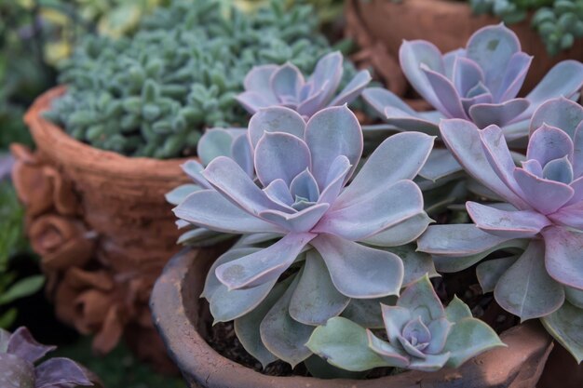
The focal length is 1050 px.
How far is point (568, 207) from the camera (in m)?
0.558
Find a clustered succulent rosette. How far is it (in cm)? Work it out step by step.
Pixel: (308, 226)
Opposite edges: (236, 330), (403, 133)
Size in the image = sqrt((403 - 236)^2 + (330 - 133)^2) = 258 px
Actual size: about 14.1 cm
Depth = focal length * actual size / size in the image = 1050 * 14.1 / 258 = 57.4 cm
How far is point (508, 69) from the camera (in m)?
0.638
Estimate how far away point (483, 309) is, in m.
0.607
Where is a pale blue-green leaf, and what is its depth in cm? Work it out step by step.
Pixel: (285, 331)
Opposite edges: (279, 298), (291, 367)
Size in the image = sqrt((291 - 279)^2 + (367 - 298)^2) = 70 px
Actual size: about 3.8 cm
Depth = focal length * actual size / size in the image = 1050 * 3.8 / 70 = 57.0 cm
